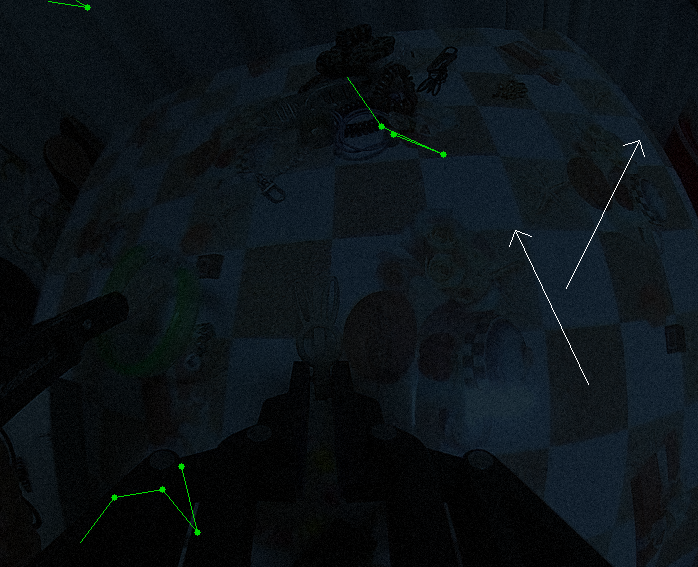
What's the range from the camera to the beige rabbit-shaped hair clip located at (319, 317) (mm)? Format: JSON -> {"estimate_mm": 140}
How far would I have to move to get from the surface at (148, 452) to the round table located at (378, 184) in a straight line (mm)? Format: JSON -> {"estimate_mm": 258}
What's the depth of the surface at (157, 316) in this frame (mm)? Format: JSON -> {"estimate_mm": 212}
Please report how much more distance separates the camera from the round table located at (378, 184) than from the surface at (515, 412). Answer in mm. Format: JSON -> {"estimate_mm": 74}
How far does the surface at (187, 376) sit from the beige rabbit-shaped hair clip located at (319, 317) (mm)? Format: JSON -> {"estimate_mm": 118}
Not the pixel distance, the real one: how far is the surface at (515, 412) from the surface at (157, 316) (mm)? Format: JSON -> {"estimate_mm": 254}
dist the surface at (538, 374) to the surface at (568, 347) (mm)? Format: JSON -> {"estimate_mm": 26}
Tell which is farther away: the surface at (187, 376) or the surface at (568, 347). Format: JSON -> {"estimate": "surface at (187, 376)"}
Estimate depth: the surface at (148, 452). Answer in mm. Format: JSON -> {"estimate_mm": 169}
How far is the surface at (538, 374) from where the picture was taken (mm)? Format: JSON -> {"estimate_mm": 149}
